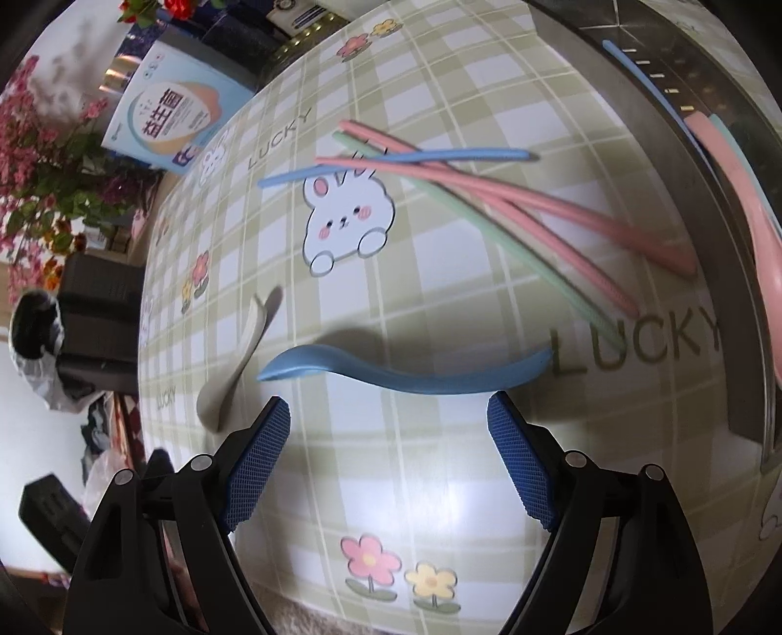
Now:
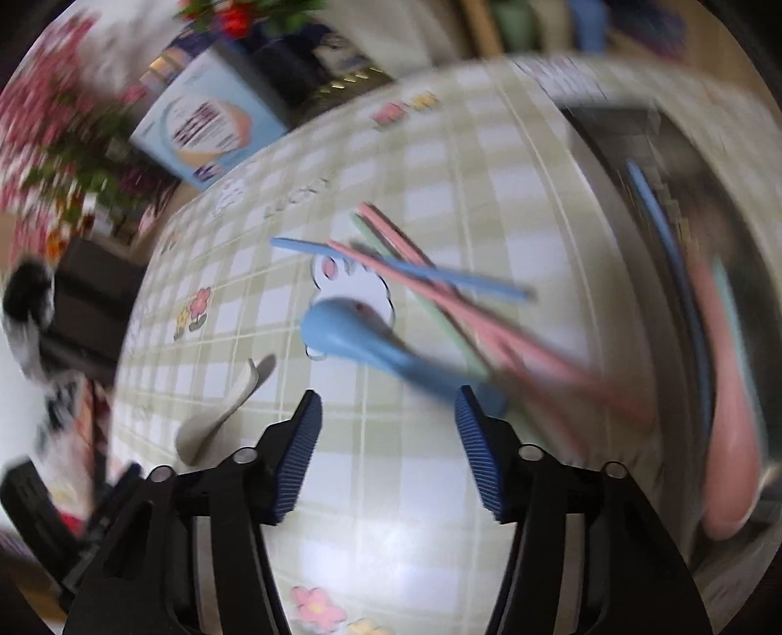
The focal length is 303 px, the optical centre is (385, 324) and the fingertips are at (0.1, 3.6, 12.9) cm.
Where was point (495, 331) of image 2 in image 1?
[503, 195]
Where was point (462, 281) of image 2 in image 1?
[458, 158]
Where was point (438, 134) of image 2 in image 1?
[405, 48]
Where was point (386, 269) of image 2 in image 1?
[377, 164]
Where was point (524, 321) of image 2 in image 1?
[531, 182]
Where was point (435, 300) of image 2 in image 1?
[432, 179]
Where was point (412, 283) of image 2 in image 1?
[406, 169]
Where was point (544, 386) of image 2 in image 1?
[570, 244]
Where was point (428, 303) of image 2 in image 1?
[427, 184]
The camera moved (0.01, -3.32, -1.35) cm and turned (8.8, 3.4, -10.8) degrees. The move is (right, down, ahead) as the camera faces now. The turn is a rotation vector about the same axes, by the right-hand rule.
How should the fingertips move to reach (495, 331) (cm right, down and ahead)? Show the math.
Same point in image 1: (503, 195)
Lens distortion: too large to triangulate
Depth ≈ 14.6 cm
Right of the camera ≈ 5.5 cm
Down from the camera ≈ 0.3 cm
From the fingertips = (right, down, depth) − fingertips = (5.5, 0.3, 14.6) − (0.1, 3.6, 12.9) = (5.4, -3.3, 1.7) cm
If I closed now, would that point be between the fingertips? no
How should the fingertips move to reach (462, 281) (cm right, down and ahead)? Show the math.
Same point in image 1: (458, 158)
Lens distortion: too large to triangulate
Depth ≈ 16.4 cm
Right of the camera ≈ 4.3 cm
Down from the camera ≈ -2.4 cm
From the fingertips = (right, down, depth) − fingertips = (4.3, -2.4, 16.4) − (0.1, 3.6, 12.9) = (4.2, -6.0, 3.5) cm
If I closed now, would that point be between the fingertips? no
